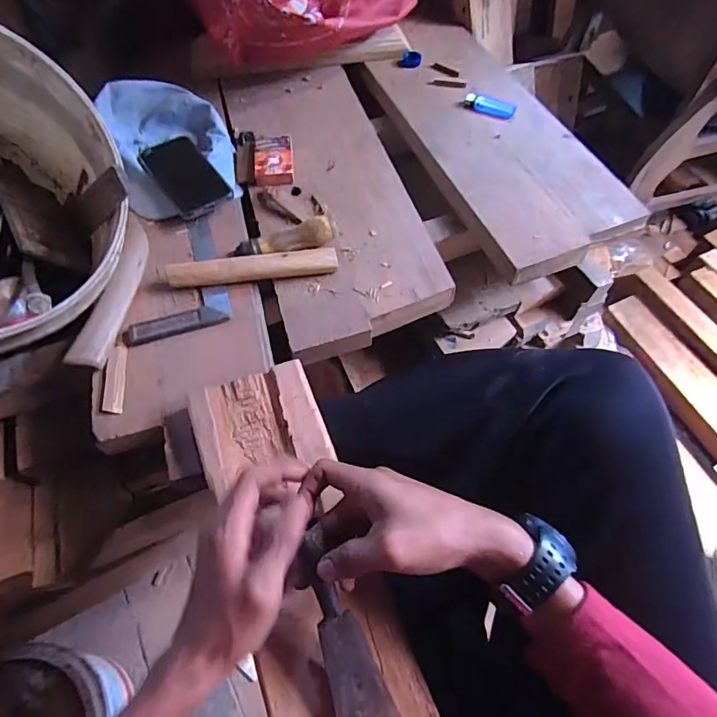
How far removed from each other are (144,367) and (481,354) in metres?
0.357

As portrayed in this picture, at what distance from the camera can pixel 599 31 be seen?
1309 millimetres

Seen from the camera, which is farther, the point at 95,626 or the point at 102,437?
the point at 95,626

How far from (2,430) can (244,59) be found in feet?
2.127

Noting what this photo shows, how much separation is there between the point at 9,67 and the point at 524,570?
2.035 feet

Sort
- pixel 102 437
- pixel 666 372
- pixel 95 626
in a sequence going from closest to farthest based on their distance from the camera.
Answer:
pixel 102 437, pixel 95 626, pixel 666 372

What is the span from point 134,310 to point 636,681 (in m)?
0.563

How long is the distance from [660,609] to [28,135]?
76.6cm

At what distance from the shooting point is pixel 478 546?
0.304 m

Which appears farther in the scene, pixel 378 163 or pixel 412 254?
pixel 378 163

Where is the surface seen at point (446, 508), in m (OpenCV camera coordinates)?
(0.060, 0.101, 0.316)

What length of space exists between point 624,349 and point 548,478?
1.088 m

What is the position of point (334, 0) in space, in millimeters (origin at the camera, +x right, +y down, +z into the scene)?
(-37, -566, 742)

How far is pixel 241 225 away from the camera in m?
0.638

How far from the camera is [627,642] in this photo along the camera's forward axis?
0.292 m

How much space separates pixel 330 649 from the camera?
1.105ft

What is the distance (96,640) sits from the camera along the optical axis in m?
0.959

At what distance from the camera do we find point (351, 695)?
335 mm

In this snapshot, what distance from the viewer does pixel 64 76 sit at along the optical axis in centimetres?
44.0

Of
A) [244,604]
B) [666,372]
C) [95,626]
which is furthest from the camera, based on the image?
[666,372]

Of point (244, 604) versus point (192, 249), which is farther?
point (192, 249)

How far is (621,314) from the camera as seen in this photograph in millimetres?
1340

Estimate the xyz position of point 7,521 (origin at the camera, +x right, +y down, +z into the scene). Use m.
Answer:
(-0.438, 0.204, 0.585)
